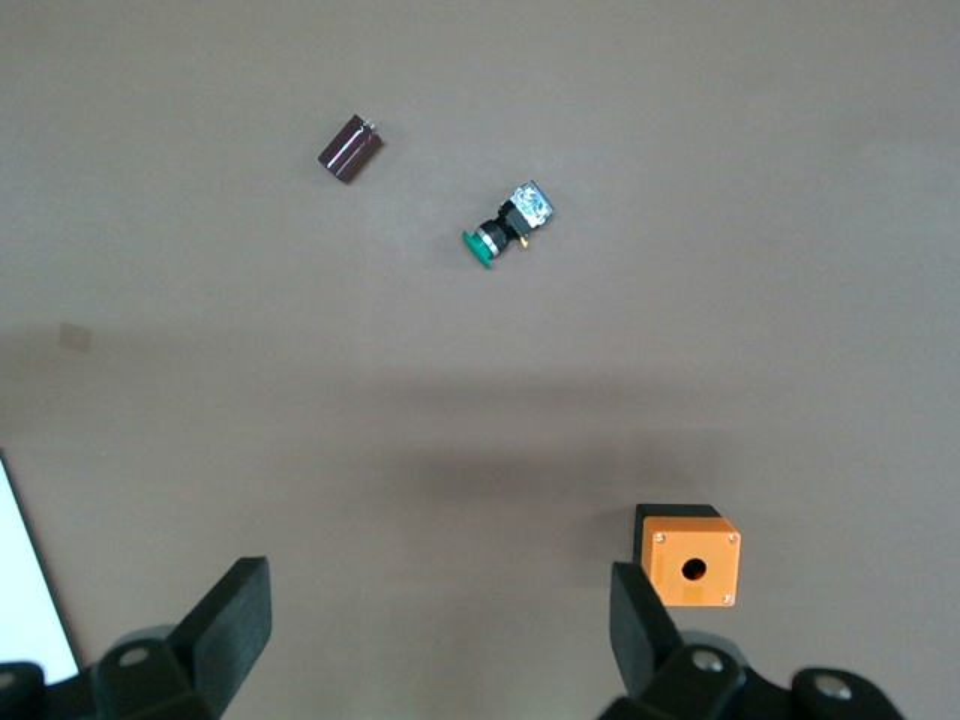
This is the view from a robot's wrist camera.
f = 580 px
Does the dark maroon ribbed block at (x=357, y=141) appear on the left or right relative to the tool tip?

left

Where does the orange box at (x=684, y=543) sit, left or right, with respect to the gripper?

right

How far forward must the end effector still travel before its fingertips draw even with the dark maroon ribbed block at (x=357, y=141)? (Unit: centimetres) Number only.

36.0

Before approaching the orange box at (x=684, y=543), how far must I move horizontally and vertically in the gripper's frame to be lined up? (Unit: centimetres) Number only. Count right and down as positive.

(19.1, 14.0)

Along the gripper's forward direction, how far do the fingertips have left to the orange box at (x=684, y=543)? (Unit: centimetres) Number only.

33.1

